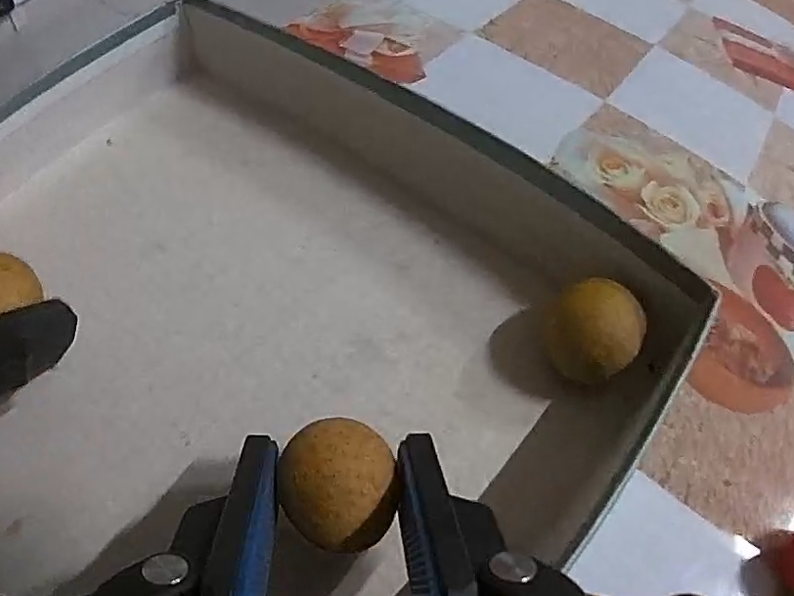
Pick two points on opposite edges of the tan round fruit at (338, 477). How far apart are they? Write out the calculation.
Real size ~ 2.5 cm
Edge pixels: (338, 418), (338, 552)
Size in pixels = 552 - 418 = 134 px
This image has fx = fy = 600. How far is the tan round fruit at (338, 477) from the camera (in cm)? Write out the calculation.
Depth = focal length * real size / size in pixels = 600 * 2.5 / 134 = 11.2 cm
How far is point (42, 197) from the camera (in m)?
0.190
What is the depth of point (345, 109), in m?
0.177
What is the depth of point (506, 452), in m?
0.135
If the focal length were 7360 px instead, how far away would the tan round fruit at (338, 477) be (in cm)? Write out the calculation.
Depth = focal length * real size / size in pixels = 7360 * 2.5 / 134 = 137.3 cm
